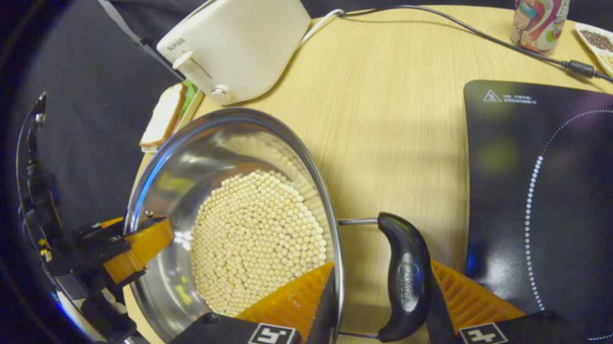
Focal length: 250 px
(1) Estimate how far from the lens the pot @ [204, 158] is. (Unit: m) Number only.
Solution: 0.250
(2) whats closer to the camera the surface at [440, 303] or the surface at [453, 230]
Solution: surface at [440, 303]
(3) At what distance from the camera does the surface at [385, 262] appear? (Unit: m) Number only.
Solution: 0.174
